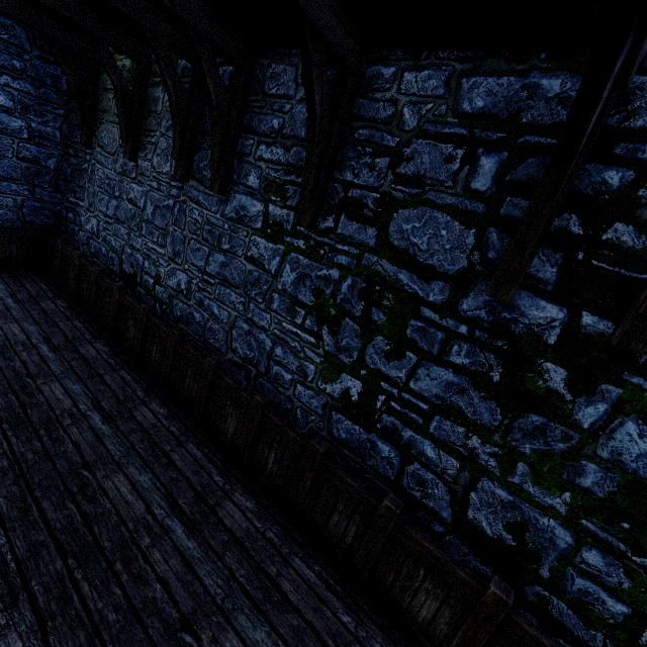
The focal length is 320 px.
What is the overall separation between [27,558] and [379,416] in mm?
3299

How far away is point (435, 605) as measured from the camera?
2.95 m

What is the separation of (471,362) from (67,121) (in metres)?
9.50

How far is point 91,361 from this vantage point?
535cm

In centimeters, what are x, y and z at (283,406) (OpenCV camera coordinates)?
(-53, 110, 426)

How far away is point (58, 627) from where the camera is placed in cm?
237

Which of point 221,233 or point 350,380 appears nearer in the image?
point 350,380

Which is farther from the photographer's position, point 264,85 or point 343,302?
point 264,85

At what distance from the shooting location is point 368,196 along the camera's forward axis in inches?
134

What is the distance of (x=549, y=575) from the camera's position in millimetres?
2691

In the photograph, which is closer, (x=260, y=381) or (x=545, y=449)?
(x=545, y=449)

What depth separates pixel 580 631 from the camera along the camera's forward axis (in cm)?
259

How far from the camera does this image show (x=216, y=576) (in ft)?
9.89

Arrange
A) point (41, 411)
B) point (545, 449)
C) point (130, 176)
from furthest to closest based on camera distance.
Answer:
1. point (130, 176)
2. point (41, 411)
3. point (545, 449)

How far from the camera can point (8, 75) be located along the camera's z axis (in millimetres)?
6355

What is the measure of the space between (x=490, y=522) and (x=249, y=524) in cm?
247

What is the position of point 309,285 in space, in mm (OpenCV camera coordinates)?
(-165, -458, 3912)

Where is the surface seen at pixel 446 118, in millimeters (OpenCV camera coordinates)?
(1117, -1861, 2941)

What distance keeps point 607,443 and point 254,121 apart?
198 inches

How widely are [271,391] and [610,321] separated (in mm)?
3571

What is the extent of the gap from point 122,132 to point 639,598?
8.59 metres

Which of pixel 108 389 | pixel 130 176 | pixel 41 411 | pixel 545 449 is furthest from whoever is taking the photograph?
pixel 130 176

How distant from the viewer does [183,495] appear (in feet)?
12.0
